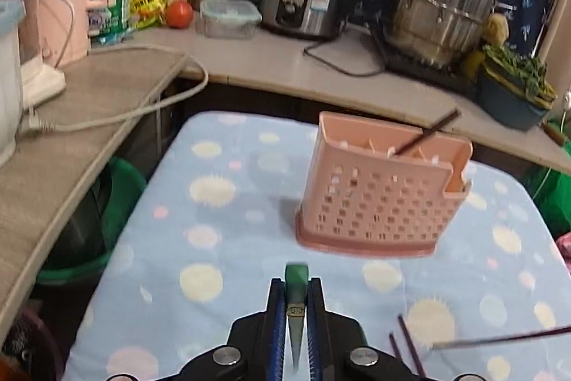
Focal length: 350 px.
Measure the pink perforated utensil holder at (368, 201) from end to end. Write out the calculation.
True size ≈ 16.0 cm
Edges: (373, 255), (398, 124)
Apparent size = √((398 − 373)² + (255 − 124)²) = 133 px
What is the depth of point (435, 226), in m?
0.406
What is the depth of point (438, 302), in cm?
37.9
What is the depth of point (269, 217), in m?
0.440
